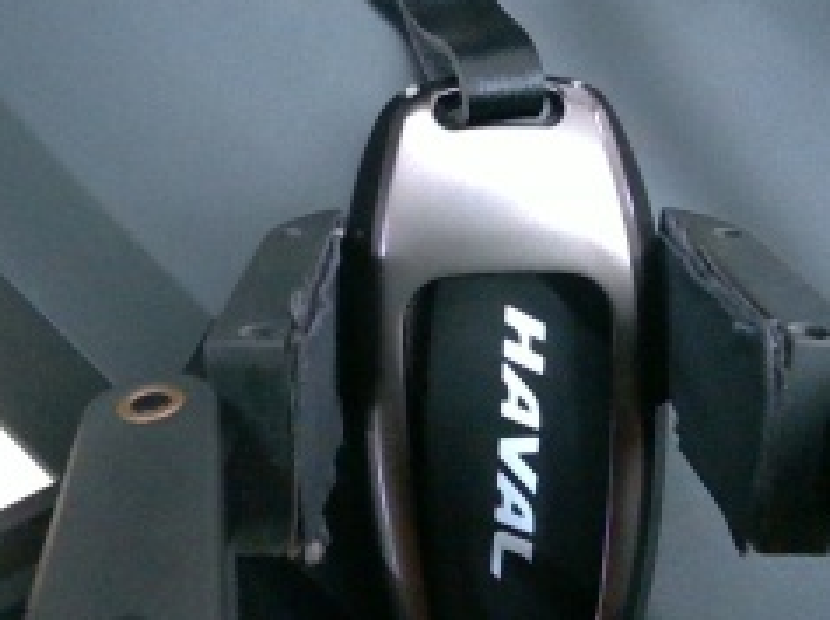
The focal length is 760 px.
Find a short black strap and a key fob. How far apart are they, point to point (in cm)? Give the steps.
Short black strap: pixel (471, 43), depth ≈ 9.1 cm
Key fob: pixel (495, 236), depth ≈ 8.4 cm
Difference in the image plane ≈ 2.3 cm
Depth difference = 9.1 - 8.4 = 0.7 cm
Straight-line distance = √(difference in the image plane² + depth difference²) = √(2.3² + 0.7²) = 2.4 cm
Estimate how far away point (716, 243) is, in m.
0.085
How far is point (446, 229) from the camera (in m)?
0.084
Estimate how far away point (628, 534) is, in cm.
8.2
